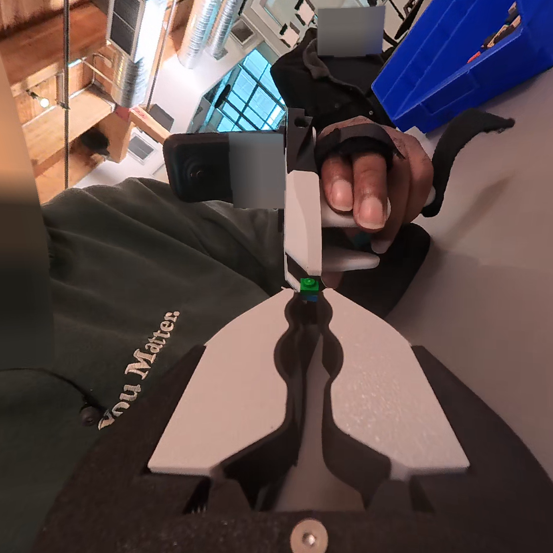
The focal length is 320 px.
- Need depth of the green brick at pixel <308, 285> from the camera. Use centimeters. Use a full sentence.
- Seen from the camera, the green brick at pixel <308, 285> lies at a depth of 13.6 centimeters.
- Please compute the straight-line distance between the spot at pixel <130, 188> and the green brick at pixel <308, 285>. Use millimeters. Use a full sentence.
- A straight line from the spot at pixel <130, 188> to the green brick at pixel <308, 285> would be 327 millimeters long.
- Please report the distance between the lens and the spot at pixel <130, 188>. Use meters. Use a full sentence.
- The camera sees the spot at pixel <130, 188> at a depth of 0.395 meters.
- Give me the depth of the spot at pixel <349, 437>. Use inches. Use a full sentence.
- In this image, the depth of the spot at pixel <349, 437> is roughly 2.5 inches.
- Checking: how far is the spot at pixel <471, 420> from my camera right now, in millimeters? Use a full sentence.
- The camera is separated from the spot at pixel <471, 420> by 65 millimeters.
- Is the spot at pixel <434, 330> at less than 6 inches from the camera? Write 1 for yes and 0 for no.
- 0
